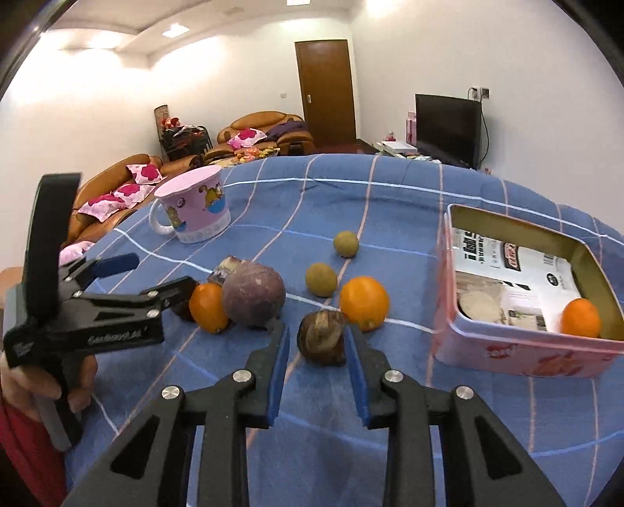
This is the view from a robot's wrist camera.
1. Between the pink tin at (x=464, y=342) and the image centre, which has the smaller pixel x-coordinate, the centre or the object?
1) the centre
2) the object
1
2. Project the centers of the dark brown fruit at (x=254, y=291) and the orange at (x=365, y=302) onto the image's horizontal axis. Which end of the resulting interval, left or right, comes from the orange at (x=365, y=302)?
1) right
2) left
1
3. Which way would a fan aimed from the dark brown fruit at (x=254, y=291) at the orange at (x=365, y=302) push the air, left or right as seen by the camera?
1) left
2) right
2
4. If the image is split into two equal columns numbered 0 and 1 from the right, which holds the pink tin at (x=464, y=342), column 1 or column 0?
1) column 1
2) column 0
2
